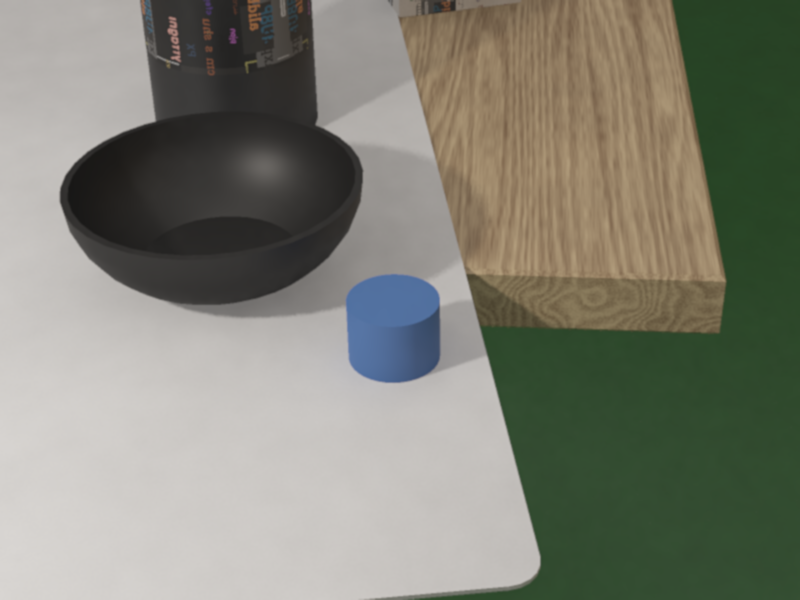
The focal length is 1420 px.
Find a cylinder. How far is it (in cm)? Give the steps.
Location: (393, 328)
Endpoints: (393, 274), (393, 382)
Apparent span = 382 − 274 = 108 px
Physical span ≈ 4.0 cm
Depth = focal length × physical span ÷ apparent span = 1420 × 4.0 ÷ 108 = 52.6 cm
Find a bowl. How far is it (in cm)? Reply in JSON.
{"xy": [213, 204], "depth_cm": 58.8}
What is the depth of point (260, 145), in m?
0.589
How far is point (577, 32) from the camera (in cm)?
74.9
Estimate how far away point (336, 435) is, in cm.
47.4
